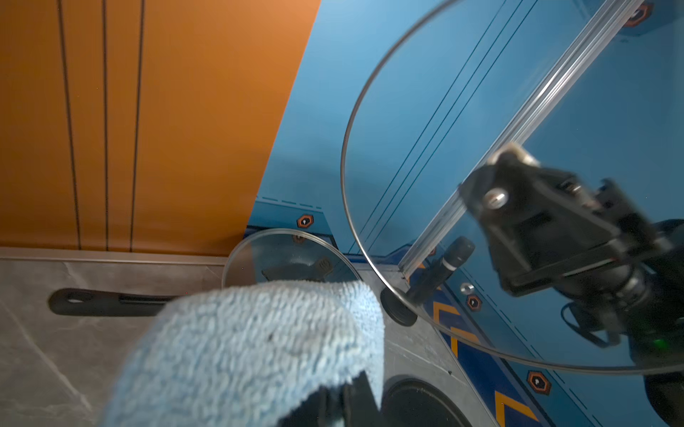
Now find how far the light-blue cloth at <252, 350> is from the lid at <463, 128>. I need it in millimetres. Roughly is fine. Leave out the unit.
679

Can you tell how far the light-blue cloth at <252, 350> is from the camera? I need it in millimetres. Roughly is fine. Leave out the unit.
64

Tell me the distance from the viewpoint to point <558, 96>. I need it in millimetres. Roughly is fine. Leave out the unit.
587

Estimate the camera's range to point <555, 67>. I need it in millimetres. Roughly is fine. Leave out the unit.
577

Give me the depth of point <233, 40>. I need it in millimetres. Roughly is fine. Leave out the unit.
340

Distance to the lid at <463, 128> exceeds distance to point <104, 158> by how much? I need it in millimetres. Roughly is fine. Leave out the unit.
233

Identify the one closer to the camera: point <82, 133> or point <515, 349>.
point <82, 133>

